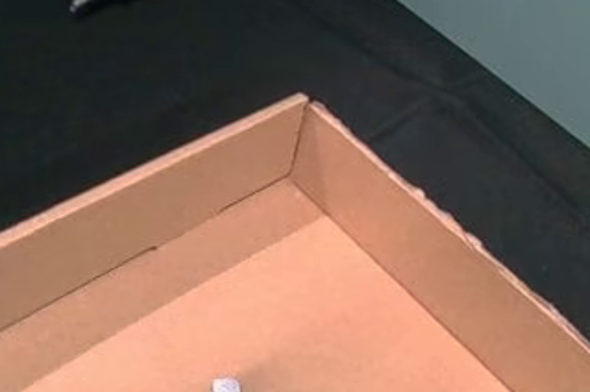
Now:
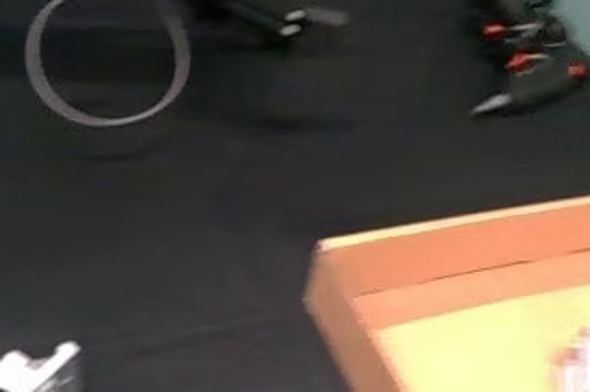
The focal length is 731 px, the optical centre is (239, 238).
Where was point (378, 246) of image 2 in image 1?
out of view
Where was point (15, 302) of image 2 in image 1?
out of view
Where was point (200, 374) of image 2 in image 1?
out of view
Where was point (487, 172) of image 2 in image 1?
[96, 102]
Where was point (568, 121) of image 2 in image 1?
out of view
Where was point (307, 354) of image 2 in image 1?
out of view
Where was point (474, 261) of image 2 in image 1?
[58, 282]
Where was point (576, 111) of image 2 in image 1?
out of view
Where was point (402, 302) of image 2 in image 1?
out of view
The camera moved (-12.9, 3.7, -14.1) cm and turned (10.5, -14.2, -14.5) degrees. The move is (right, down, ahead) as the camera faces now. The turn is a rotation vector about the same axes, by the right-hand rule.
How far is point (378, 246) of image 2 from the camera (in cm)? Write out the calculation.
Same point in image 1: out of view, so can't triangulate
Depth by eye: about 34.1 cm
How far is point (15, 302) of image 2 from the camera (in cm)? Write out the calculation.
Same point in image 1: out of view, so can't triangulate
Depth by eye: about 33.4 cm
